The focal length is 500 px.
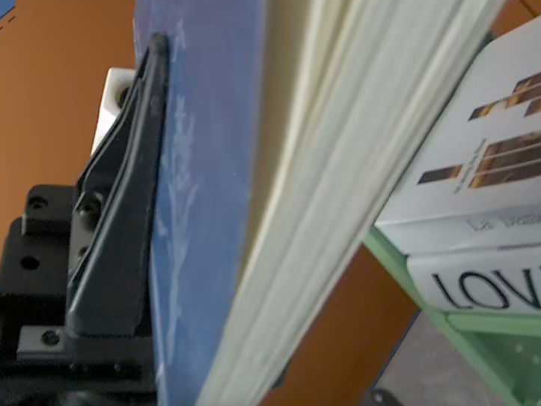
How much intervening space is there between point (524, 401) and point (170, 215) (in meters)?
0.32

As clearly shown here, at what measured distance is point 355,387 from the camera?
2.731 ft

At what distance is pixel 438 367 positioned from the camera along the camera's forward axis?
0.76 m

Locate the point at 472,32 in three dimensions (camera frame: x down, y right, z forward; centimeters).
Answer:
(-1.7, 2.0, 5.5)

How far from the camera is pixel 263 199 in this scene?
0.216ft

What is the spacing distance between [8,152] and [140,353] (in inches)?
24.41

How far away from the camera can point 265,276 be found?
7.4cm

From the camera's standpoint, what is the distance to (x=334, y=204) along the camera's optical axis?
2.64 inches

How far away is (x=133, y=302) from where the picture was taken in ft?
0.49

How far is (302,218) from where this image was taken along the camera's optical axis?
0.07 meters

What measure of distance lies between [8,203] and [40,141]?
9.3 cm

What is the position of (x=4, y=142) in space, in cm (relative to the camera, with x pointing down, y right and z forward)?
(-8.0, -38.4, 66.6)

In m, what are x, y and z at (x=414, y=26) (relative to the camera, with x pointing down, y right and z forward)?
(-0.017, 0.014, 0.054)

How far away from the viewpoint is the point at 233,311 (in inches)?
3.09

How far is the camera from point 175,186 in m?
0.12
